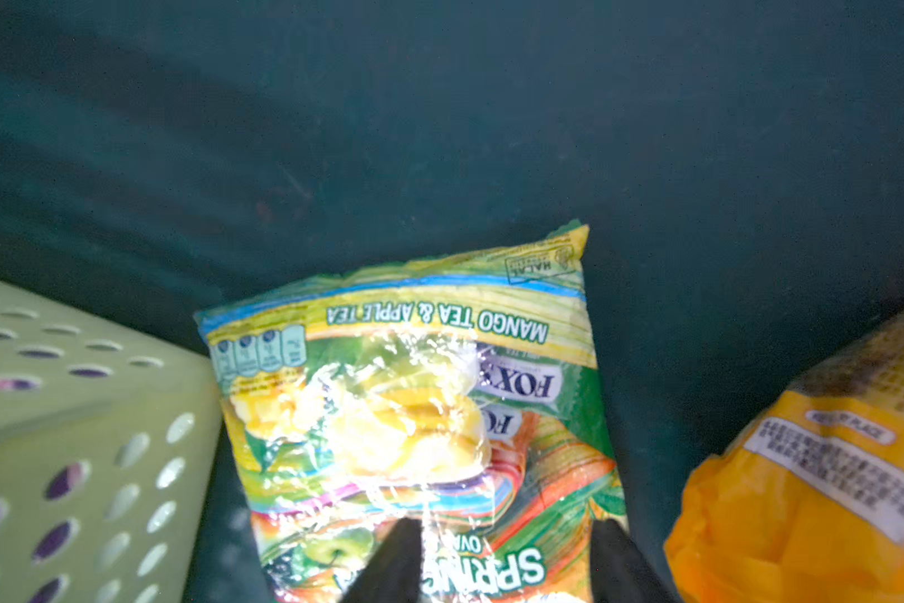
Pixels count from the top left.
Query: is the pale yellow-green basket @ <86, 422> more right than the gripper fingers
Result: No.
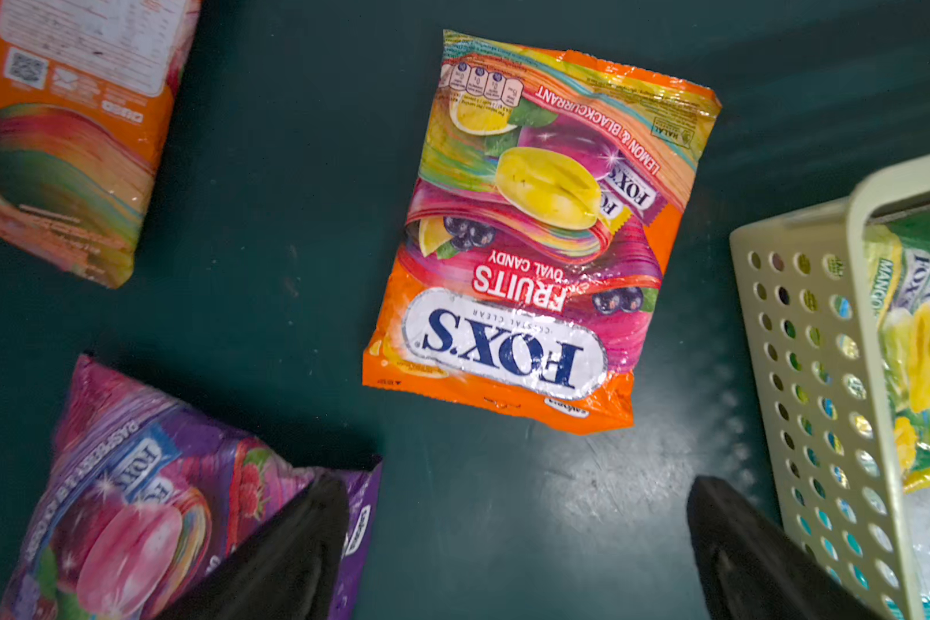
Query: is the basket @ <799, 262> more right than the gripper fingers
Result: Yes.
